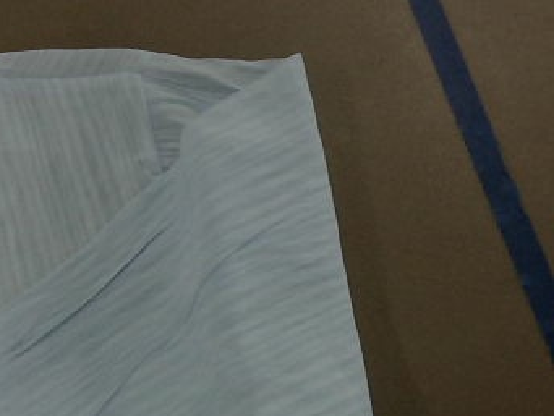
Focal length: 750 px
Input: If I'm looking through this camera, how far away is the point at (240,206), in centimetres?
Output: 25.9 cm.
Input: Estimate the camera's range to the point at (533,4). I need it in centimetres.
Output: 26.3 cm.
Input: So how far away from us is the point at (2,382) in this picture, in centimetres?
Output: 27.6 cm.
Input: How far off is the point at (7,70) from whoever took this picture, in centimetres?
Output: 31.0 cm.
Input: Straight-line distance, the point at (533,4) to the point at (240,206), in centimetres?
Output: 12.2 cm.
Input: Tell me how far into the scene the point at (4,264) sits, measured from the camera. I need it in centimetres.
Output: 28.9 cm.
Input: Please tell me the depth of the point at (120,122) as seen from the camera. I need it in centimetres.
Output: 29.1 cm.
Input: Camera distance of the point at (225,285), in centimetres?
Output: 25.6 cm.
